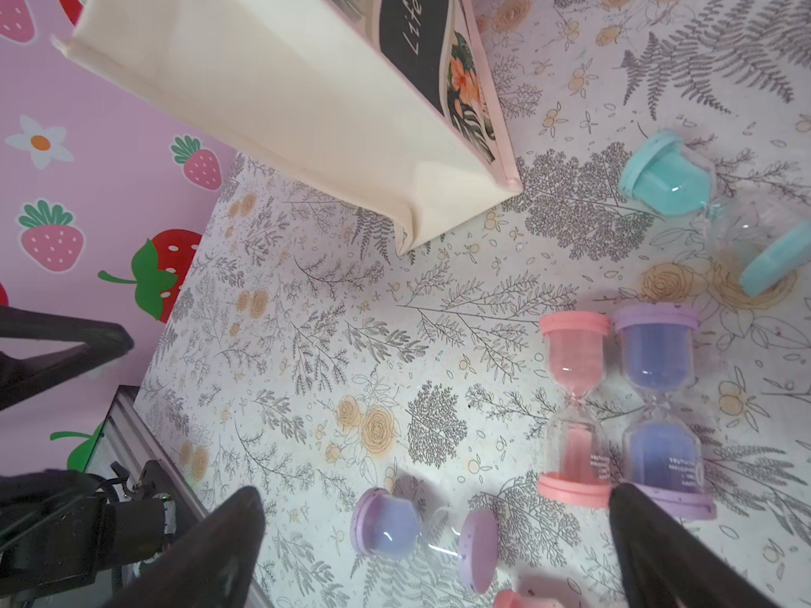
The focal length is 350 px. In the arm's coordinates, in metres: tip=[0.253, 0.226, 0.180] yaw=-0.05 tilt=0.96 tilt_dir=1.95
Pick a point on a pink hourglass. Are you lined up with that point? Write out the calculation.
Pink hourglass: at (570, 483)
Where the gripper would land if lowered vertically: (552, 483)
Error right in the image ≈ 0.011 m
Error up in the image ≈ 0.001 m
Image right, in the arm's axes = (cos(yaw), sin(yaw)) = (cos(-0.05), sin(-0.05)) = (0.999, -0.050)
Image up, in the arm's axes = (-sin(yaw), cos(yaw)) = (0.050, 0.999)
Move = error right × image right + error up × image up = 0.011 × (0.999, -0.050) + 0.001 × (0.050, 0.999) = (0.011, 0.000) m
New position = tip + move = (0.253, 0.226) + (0.011, 0.000) = (0.264, 0.226) m
Length of the move = √(0.011² + 0.000²) = 0.011 m
Lined up (within 0.02 m)? 0.011 < 0.02, so yes
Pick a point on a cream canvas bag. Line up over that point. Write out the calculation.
Cream canvas bag: at (351, 90)
Where the gripper would land if lowered vertically: (552, 483)
Error right in the image ≈ -0.071 m
Error up in the image ≈ 0.208 m
Image right, in the arm's axes = (cos(yaw), sin(yaw)) = (cos(-0.05), sin(-0.05)) = (0.999, -0.050)
Image up, in the arm's axes = (-sin(yaw), cos(yaw)) = (0.050, 0.999)
Move = error right × image right + error up × image up = -0.071 × (0.999, -0.050) + 0.208 × (0.050, 0.999) = (-0.061, 0.211) m
New position = tip + move = (0.253, 0.226) + (-0.061, 0.211) = (0.192, 0.437) m
Length of the move = √((-0.061)² + 0.211²) = 0.220 m
Already lined up (within 0.02 m)? 0.220 ≥ 0.02, so no
